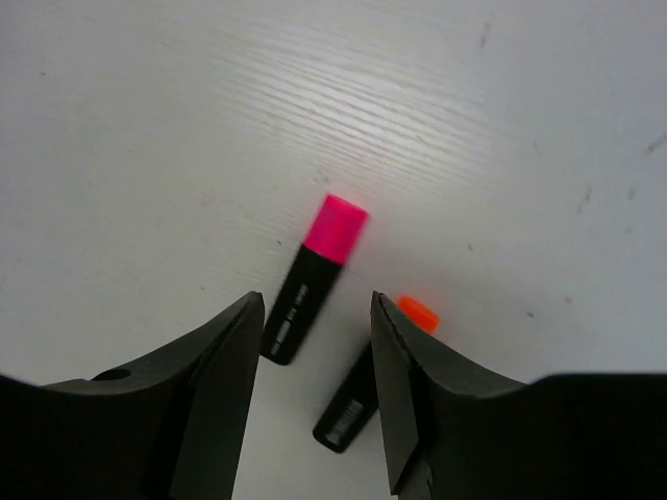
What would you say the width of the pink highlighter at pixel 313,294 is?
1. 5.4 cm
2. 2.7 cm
2
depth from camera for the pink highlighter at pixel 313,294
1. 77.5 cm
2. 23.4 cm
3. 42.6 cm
2
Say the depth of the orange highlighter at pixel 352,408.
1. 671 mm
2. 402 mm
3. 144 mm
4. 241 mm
4
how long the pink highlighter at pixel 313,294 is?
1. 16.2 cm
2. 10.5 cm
2
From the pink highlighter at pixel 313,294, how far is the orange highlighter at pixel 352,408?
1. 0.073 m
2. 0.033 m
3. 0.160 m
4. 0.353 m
1
